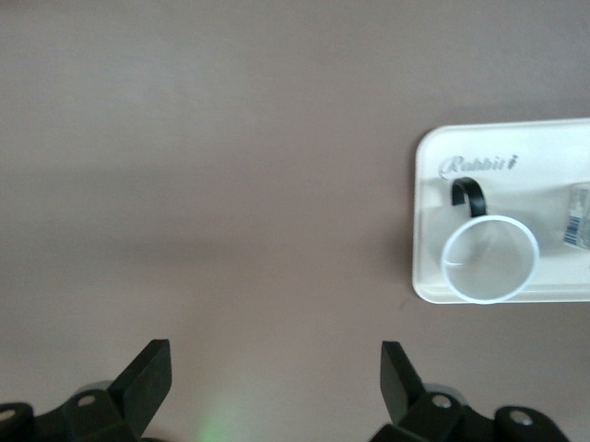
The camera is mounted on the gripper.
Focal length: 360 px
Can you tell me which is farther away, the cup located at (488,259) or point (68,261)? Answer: Point (68,261)
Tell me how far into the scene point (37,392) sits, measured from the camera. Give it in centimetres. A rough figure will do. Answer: About 56 cm
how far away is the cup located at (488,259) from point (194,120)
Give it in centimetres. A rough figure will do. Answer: About 39 cm
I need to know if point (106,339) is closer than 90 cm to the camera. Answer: Yes
